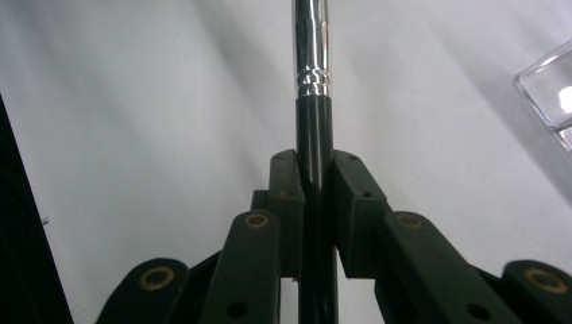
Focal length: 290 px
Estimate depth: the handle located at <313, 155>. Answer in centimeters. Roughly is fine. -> Close to 9 cm.
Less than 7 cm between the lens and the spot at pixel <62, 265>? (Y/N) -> N.
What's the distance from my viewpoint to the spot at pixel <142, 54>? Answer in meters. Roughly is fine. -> Estimated at 0.18 m.
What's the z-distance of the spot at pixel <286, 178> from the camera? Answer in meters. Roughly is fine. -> 0.09 m from the camera.
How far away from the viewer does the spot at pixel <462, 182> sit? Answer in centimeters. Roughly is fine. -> Its depth is about 18 cm.
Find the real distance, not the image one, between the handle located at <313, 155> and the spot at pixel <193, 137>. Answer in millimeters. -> They're about 102 mm apart.
